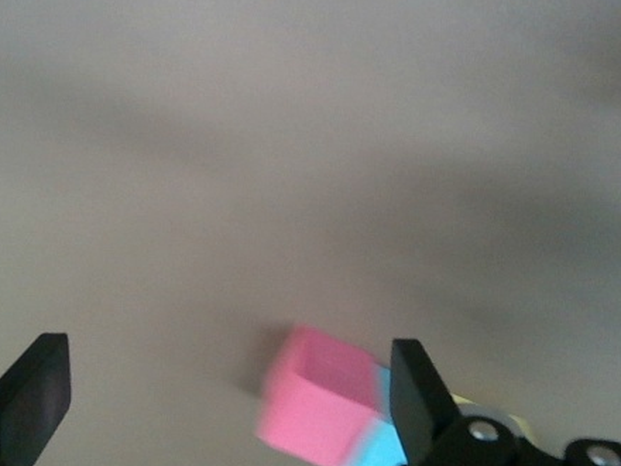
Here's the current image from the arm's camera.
> What left/right and up/down correction puts the pink block @ <322, 404> dead ahead of the jaws (centimetres)? Leave out the unit. Positive means right and up.
[4.8, -11.7]
> Would you need to slide right to line up with the light blue block @ <378, 456>?
Yes.
> on the wrist cam picture how far up or down is the light blue block @ <378, 456> from where the fingers aim
Measure in centimetres. Leave out the unit. Count up as positive.
-15.9
